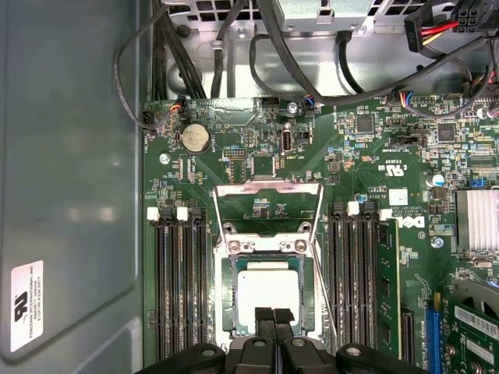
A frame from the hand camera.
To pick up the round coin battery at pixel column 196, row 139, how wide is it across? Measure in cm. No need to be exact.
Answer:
2
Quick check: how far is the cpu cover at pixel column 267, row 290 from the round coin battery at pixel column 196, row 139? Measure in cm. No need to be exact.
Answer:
12
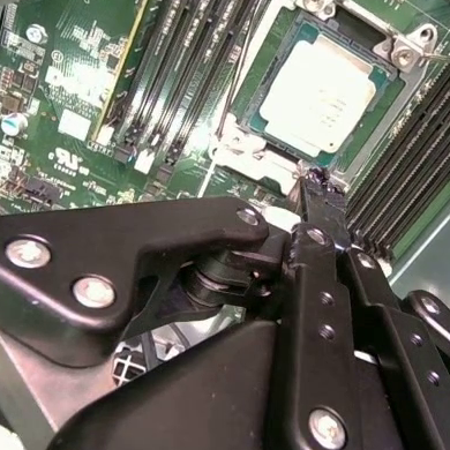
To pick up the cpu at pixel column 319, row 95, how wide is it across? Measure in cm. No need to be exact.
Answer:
4
